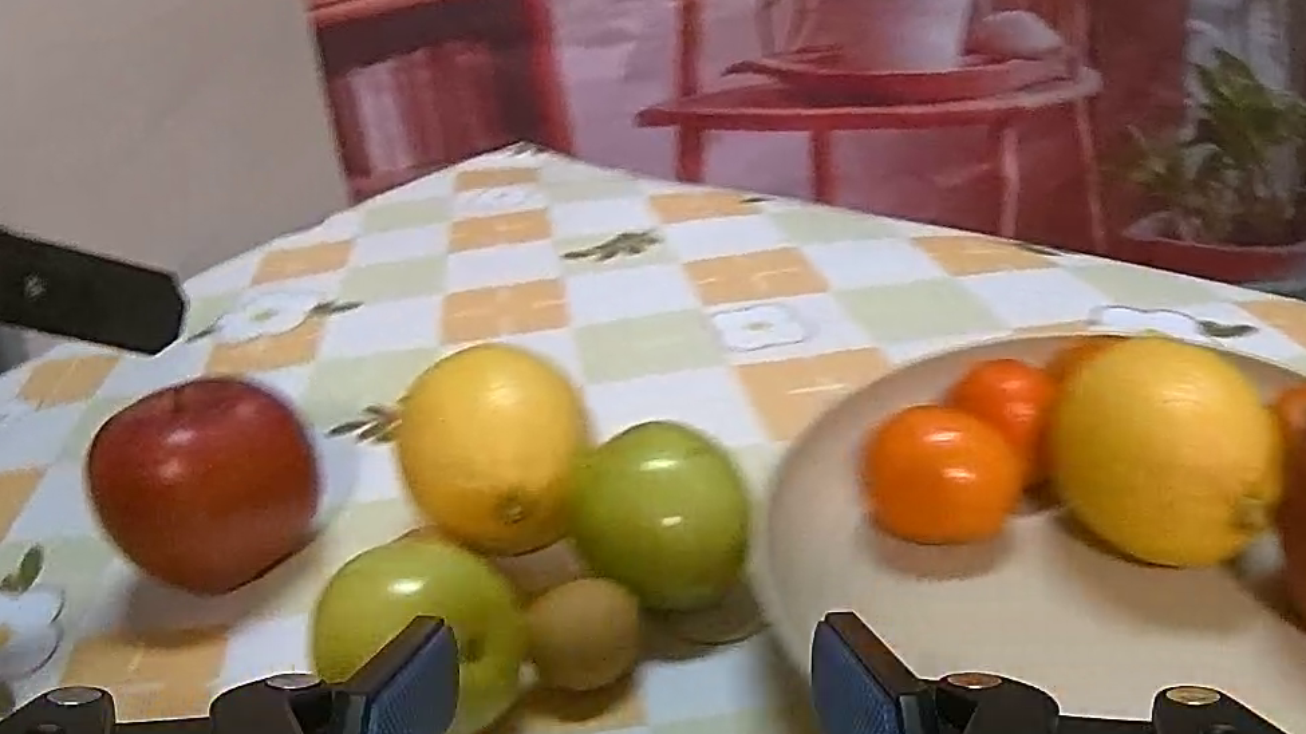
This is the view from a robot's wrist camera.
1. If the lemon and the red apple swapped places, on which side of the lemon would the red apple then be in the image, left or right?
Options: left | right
right
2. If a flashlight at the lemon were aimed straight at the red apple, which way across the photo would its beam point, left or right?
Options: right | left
left
